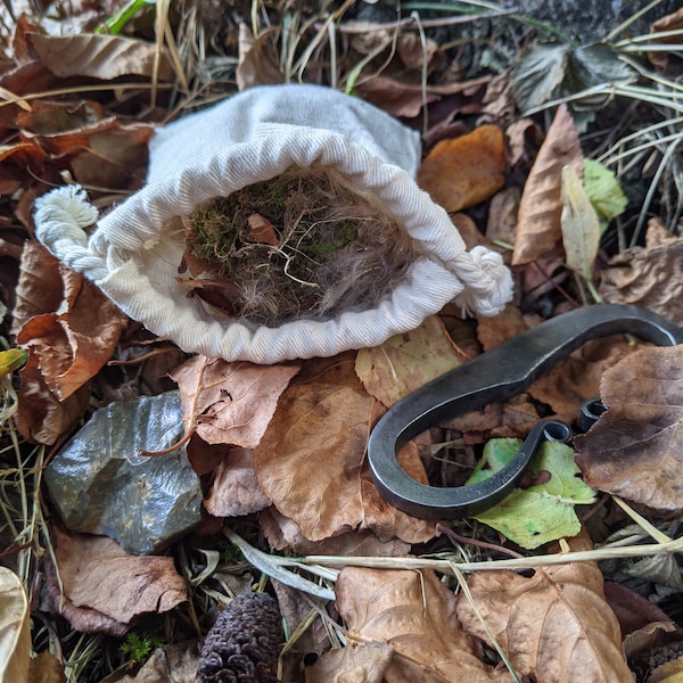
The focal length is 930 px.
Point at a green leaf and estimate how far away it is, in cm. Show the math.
Location: (539, 499)
Edge pixels: (484, 449), (577, 533)
Apparent size = √((577 - 484)² + (533 - 449)²) = 125 px
Real size ≈ 2.8 cm
Depth = focal length × real size / apparent size = 930 × 2.8 / 125 = 20.8 cm
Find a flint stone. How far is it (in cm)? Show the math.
Location: (128, 476)
Edge pixels: (117, 542), (141, 396)
Apparent size = √((141 - 117)² + (542 - 396)²) = 148 px
Real size ≈ 3.4 cm
Depth = focal length × real size / apparent size = 930 × 3.4 / 148 = 21.4 cm
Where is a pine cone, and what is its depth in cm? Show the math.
Location: (244, 642)
Edge pixels: (219, 682), (270, 597)
Apparent size = √((270 - 219)² + (682 - 597)²) = 99 px
Real size ≈ 2.0 cm
Depth = focal length × real size / apparent size = 930 × 2.0 / 99 = 18.8 cm
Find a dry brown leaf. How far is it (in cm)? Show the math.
Location: (329, 458)
Edge pixels: (297, 378), (381, 537)
Apparent size = √((381 - 297)² + (537 - 378)²) = 180 px
Real size ≈ 4.1 cm
Depth = focal length × real size / apparent size = 930 × 4.1 / 180 = 21.2 cm
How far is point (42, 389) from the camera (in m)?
0.224
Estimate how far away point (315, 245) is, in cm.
21.5
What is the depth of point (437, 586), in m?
0.203
